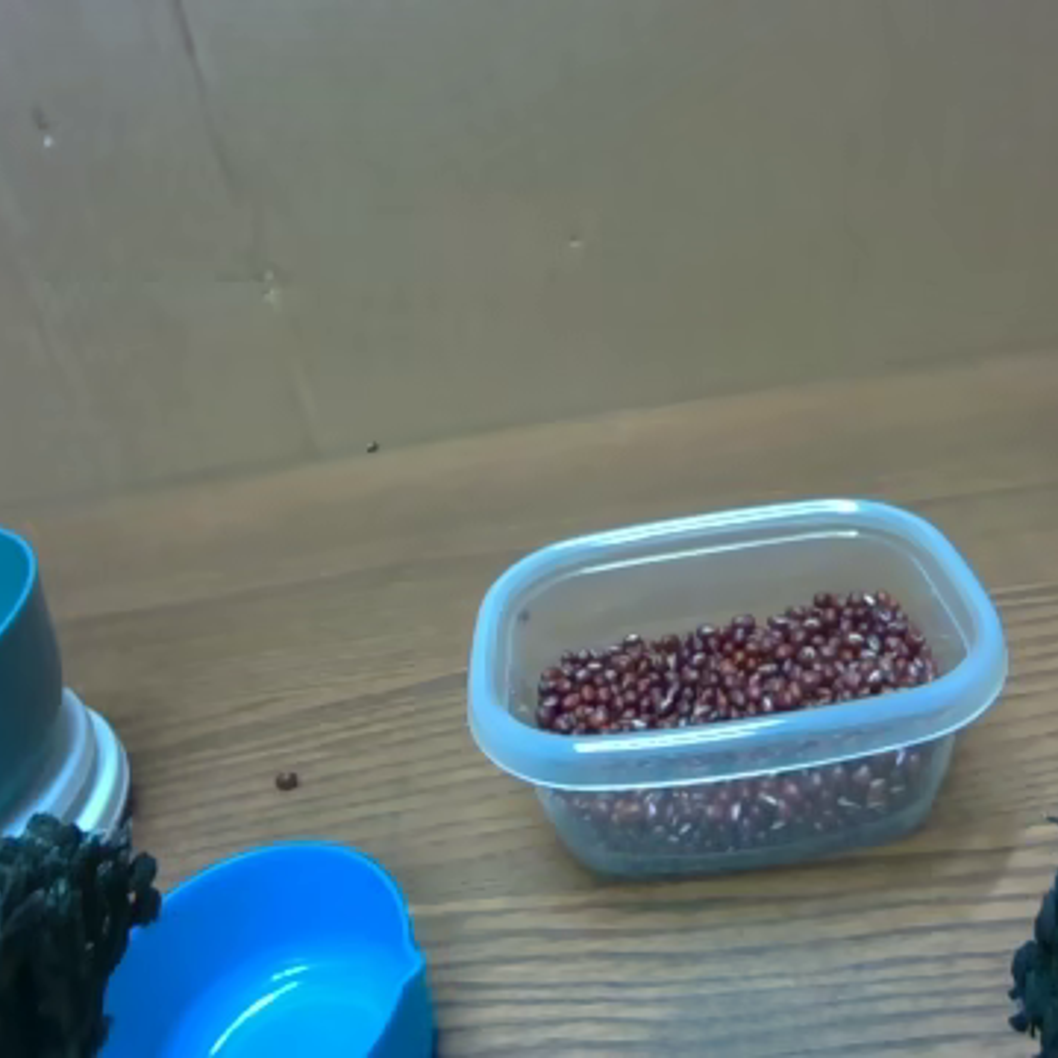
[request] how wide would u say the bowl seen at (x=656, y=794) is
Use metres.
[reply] About 0.152 metres
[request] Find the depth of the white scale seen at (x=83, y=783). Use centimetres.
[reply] About 34.3 centimetres
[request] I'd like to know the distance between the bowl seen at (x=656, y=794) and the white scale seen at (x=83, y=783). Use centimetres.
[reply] About 21.7 centimetres
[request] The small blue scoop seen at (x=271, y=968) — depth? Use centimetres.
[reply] About 28.6 centimetres
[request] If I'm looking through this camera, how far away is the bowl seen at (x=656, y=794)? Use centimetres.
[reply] About 26.7 centimetres
